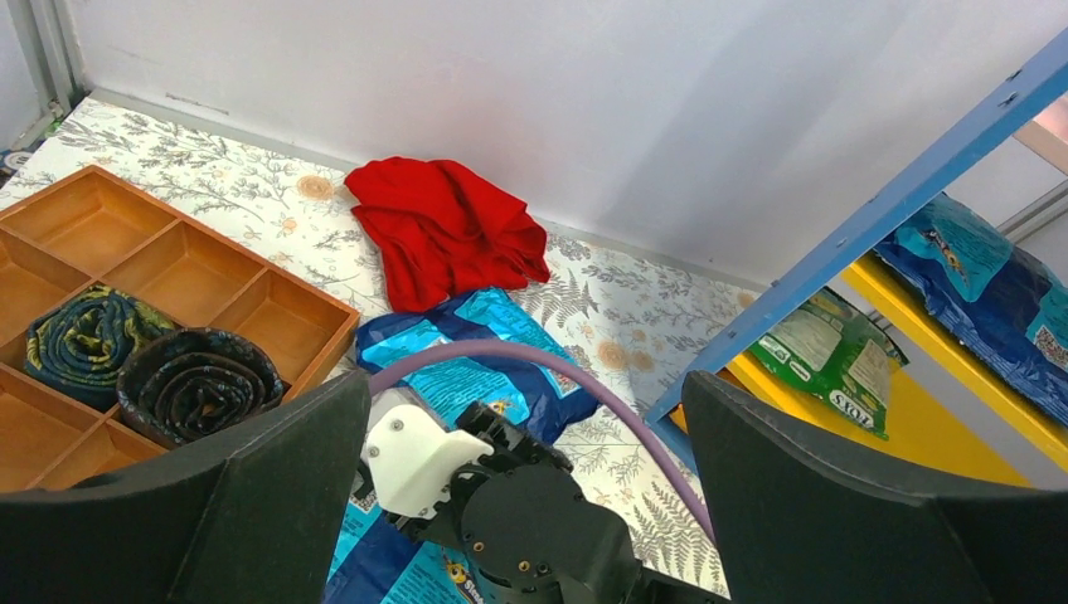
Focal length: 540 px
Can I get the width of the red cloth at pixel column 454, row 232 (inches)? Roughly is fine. approximately 6 in
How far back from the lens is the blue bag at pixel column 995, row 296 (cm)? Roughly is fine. approximately 39 cm
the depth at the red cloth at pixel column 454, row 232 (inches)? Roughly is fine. approximately 23 in
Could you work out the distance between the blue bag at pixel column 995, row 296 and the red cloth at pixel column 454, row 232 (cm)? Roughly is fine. approximately 47 cm
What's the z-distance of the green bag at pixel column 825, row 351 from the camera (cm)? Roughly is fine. approximately 51 cm
